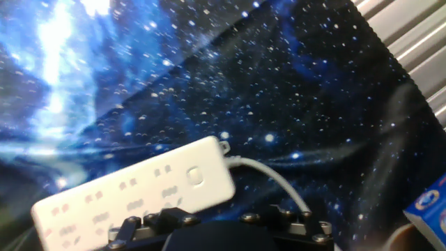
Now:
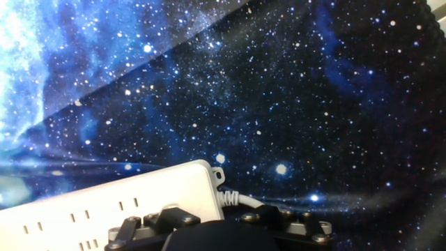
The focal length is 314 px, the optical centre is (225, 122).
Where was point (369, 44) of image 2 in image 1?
[321, 42]
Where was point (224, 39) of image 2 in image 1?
[220, 50]
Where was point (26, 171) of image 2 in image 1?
[86, 156]
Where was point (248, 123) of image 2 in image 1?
[242, 107]
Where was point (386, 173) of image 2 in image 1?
[345, 132]
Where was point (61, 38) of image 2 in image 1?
[105, 62]
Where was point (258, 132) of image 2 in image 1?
[251, 113]
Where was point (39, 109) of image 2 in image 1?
[90, 113]
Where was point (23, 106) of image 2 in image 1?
[79, 112]
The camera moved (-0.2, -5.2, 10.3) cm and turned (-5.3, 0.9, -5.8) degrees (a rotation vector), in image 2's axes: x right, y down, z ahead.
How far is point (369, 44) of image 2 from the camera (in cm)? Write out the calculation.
Same point in image 1: (321, 42)
Lens distortion: small
Corrected for the turn = (321, 42) rotated by (5.3, -0.9, 5.8) degrees = (327, 21)
Parallax in x = 327 − 369 = -42 px
Pixels from centre = 327 − 225 = 102 px
Depth = (focal length × move right − pixels from centre × move ahead) / parallax = (314 × (-0.2) − 102 × 10.3) / (-42) = (-62.8 − 1050.6) / (-42) = -1113.4 / (-42) = 26.5 cm
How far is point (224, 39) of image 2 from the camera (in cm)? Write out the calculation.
Same point in image 1: (220, 50)
Lens distortion: small
Corrected for the turn = (220, 50) rotated by (5.3, -0.9, 5.8) degrees = (224, 18)
Parallax in y = 18 − 39 = -21 px
Pixels from centre = 18 − 122 = -104 px
Depth = (focal length × move down − pixels from centre × move ahead) / parallax = (314 × (-5.2) − (-104) × 10.3) / (-21) = (-1632.8 − (-1071.2)) / (-21) = -561.6 / (-21) = 26.7 cm
